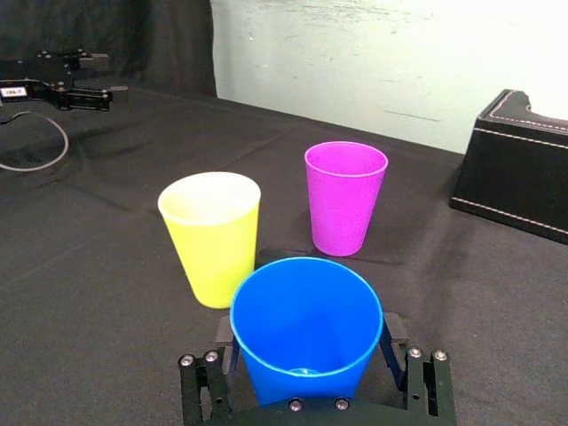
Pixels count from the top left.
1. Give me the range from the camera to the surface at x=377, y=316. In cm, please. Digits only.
15.2
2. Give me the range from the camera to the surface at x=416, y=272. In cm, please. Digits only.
28.3
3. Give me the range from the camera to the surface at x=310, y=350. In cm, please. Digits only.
19.1
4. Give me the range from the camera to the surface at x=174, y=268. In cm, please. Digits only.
28.5
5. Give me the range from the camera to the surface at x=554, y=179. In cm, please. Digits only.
29.2
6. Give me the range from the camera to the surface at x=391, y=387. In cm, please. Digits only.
20.1
